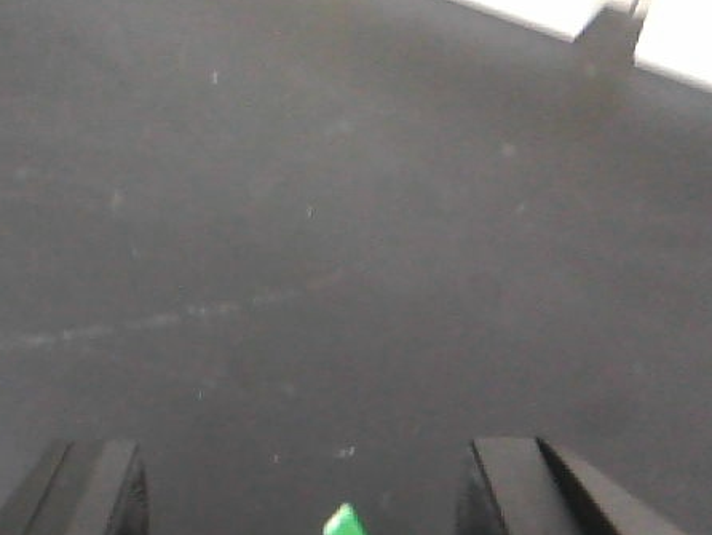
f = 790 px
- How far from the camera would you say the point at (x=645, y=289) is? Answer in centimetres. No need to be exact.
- 30 cm or so.
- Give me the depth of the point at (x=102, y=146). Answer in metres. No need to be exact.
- 0.32 m, roughly.
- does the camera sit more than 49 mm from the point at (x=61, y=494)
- yes
